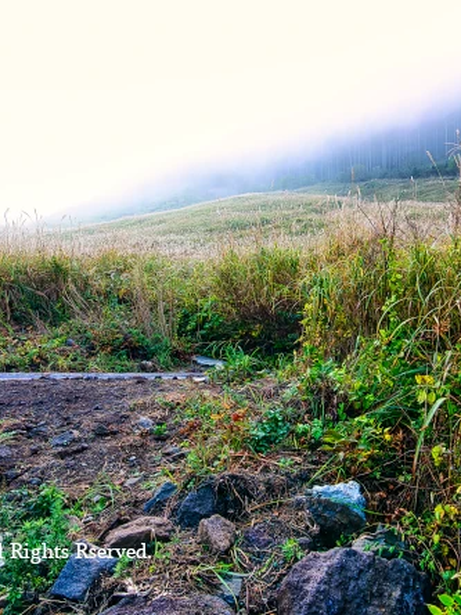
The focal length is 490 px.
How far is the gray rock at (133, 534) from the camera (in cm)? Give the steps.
Endpoints: (102, 542), (172, 524)
True span ≈ 29.3 cm
Span in the image = √((172 - 102)² + (542 - 524)²) = 72 px
Depth = focal length × true span / span in the image = 490 × 29.3 / 72 = 199.4 cm
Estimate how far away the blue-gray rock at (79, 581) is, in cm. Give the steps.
Endpoints: (50, 594), (116, 559)
True span ≈ 27.9 cm
Span in the image = √((116 - 50)² + (594 - 559)²) = 75 px
Depth = focal length × true span / span in the image = 490 × 27.9 / 75 = 182.3 cm
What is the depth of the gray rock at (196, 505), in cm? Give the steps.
Endpoints: (176, 520), (217, 493)
True span ≈ 21.5 cm
Span in the image = √((217 - 176)² + (520 - 493)²) = 49 px
Depth = focal length × true span / span in the image = 490 × 21.5 / 49 = 215.0 cm
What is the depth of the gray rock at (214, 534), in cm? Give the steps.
Endpoints: (216, 514), (216, 555)
True span ≈ 16.3 cm
Span in the image = 555 - 514 = 41 px
Depth = focal length × true span / span in the image = 490 × 16.3 / 41 = 194.8 cm
